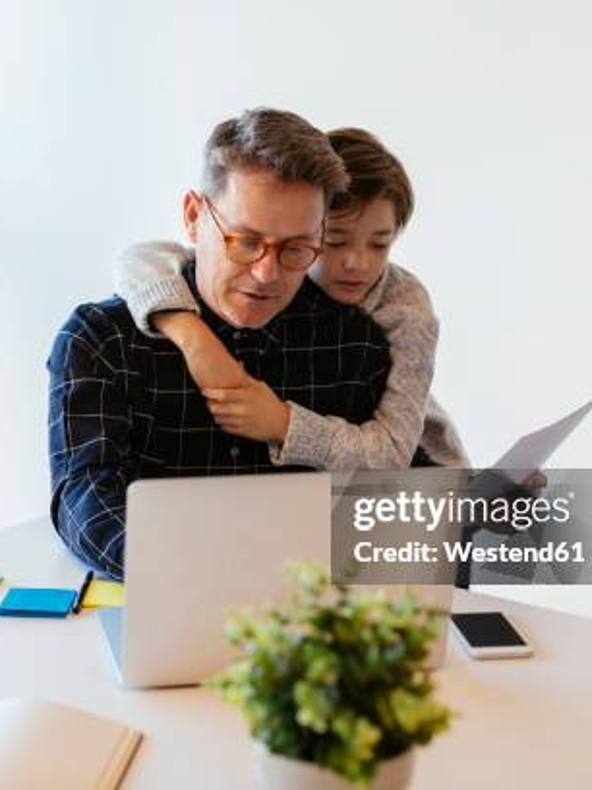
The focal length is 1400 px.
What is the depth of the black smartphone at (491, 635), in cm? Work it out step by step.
Edge pixels: (450, 615), (532, 654)
True size across the line of sight: about 11.3 cm
Size in pixels = sqrt((532 - 450)^2 + (654 - 615)^2) = 91 px
Distance from the camera = focal length * true size / size in pixels = 1400 * 11.3 / 91 = 173.8 cm
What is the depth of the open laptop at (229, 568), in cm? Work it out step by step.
Edge pixels: (124, 566), (330, 566)
True size across the line of sight: about 22.6 cm
Size in pixels = 330 - 124 = 206 px
Distance from the camera = focal length * true size / size in pixels = 1400 * 22.6 / 206 = 153.6 cm
